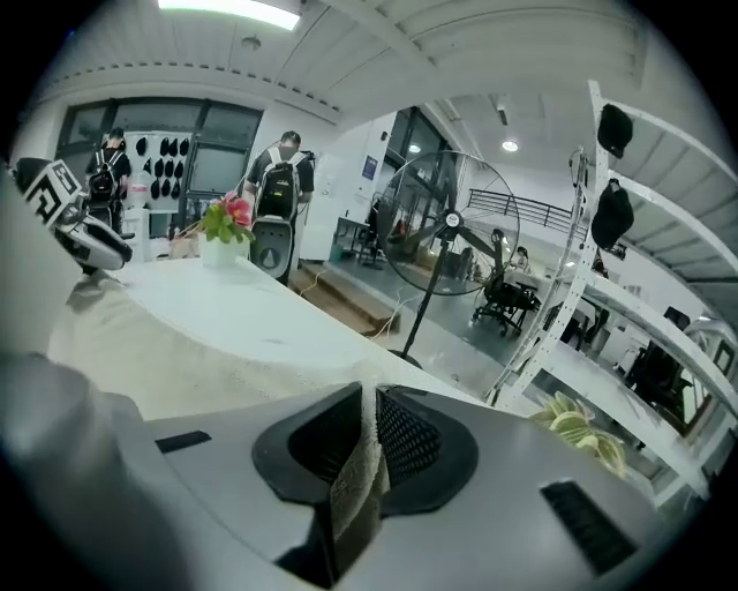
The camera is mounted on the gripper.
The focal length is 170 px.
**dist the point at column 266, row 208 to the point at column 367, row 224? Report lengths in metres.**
2.365m.

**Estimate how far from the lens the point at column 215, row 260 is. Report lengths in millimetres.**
276mm.

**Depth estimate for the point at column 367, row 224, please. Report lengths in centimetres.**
322.5cm.

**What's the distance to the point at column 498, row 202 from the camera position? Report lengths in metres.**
0.727m.

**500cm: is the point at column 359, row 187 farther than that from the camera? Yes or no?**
No.

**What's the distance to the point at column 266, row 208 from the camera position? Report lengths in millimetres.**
1107mm.

